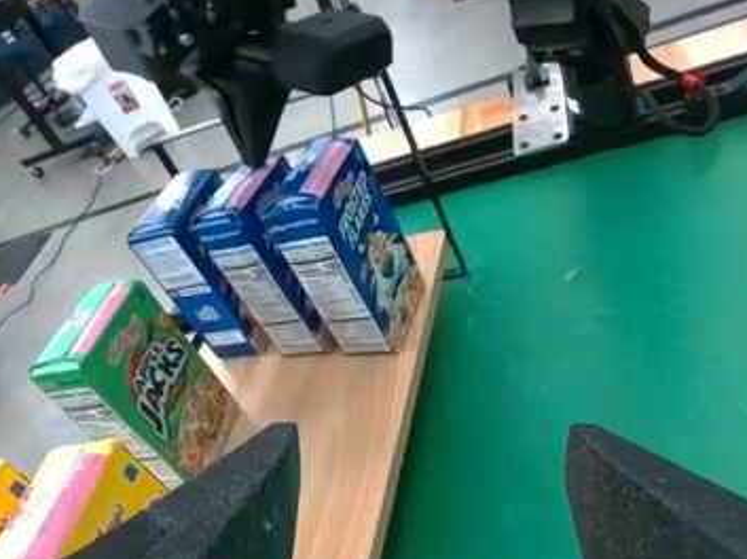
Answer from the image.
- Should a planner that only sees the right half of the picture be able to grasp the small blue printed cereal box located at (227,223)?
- No.
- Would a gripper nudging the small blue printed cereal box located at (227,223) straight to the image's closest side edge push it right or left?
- Left.
